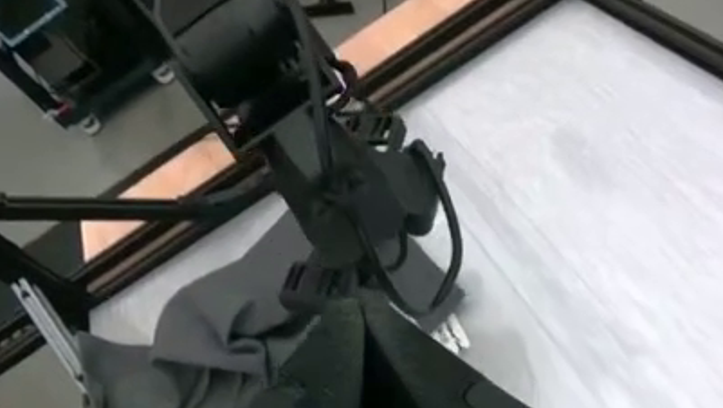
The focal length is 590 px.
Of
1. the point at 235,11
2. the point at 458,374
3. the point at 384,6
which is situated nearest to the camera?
the point at 458,374

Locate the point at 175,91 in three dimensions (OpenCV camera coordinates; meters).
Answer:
(-0.827, -0.499, 2.534)

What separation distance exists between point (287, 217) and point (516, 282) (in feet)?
0.835

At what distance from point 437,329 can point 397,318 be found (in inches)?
17.75

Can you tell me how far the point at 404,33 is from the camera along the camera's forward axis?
785 mm

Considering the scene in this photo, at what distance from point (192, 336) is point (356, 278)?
21.9cm

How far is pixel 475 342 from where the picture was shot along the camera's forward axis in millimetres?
511

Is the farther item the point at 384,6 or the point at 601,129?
the point at 384,6

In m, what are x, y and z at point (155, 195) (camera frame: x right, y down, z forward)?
(-0.293, -0.011, 0.806)

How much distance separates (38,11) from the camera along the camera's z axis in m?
2.325

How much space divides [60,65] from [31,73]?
135 millimetres

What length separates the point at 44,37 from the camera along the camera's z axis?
2425mm

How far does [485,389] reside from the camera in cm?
7.2

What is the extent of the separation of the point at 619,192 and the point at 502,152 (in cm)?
12.3

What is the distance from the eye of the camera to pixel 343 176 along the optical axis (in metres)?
0.317

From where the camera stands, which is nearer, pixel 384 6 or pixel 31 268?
pixel 31 268

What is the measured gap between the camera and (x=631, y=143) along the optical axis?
22.26 inches

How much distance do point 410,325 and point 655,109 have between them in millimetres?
566

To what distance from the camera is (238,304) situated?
545mm

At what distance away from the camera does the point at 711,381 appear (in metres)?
0.429

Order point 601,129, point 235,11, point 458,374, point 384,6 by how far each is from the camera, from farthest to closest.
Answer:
point 384,6 → point 601,129 → point 235,11 → point 458,374

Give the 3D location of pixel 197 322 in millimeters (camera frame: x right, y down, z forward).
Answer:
(-162, 116, 557)

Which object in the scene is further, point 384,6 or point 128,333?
point 384,6
